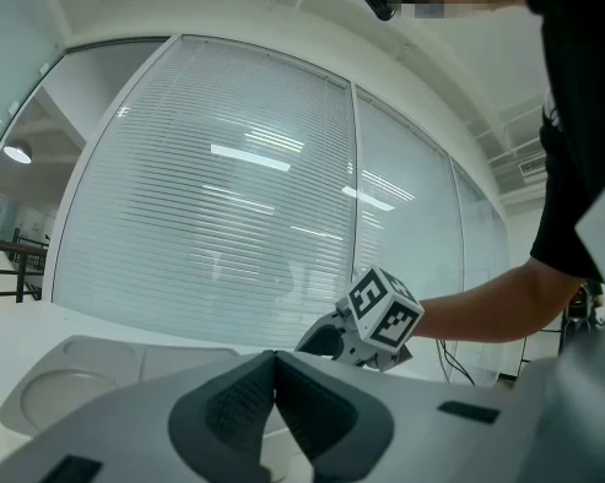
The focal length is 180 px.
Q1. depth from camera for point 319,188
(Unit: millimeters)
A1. roughly 754mm

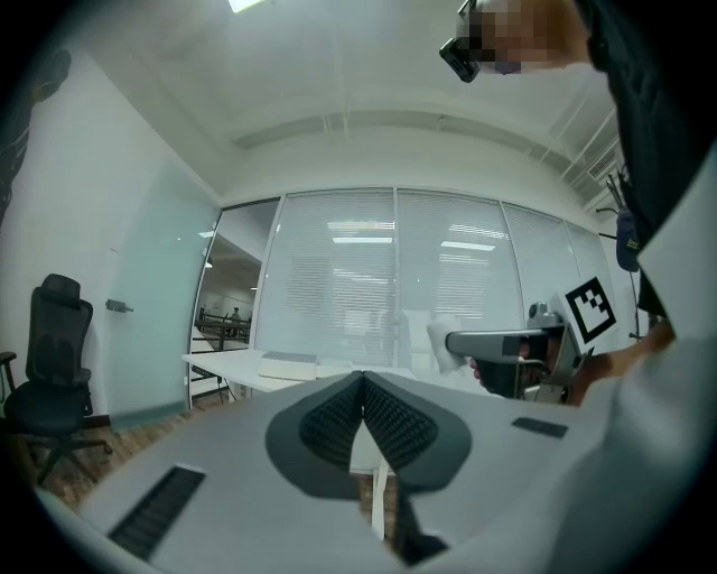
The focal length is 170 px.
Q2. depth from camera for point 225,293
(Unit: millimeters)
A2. roughly 2844mm

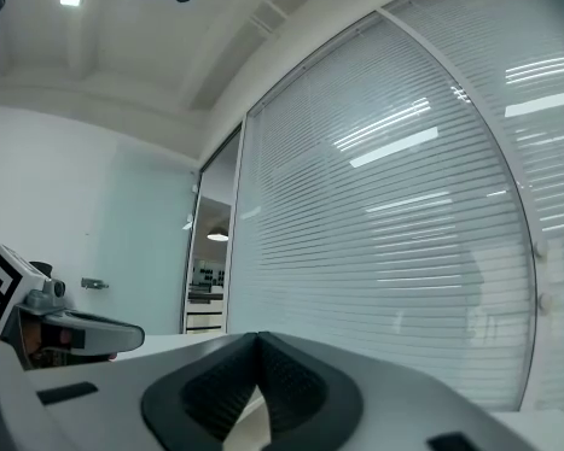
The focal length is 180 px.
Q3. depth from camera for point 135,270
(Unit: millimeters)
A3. roughly 1240mm

